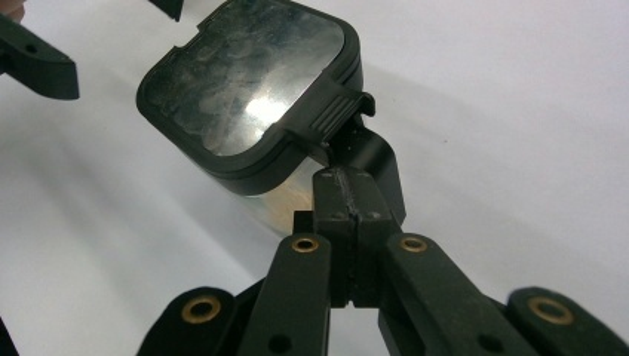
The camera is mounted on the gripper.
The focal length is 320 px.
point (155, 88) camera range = 12.9 cm.
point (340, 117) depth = 10.4 cm.
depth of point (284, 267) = 6.4 cm.
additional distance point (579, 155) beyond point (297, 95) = 4.5 cm.
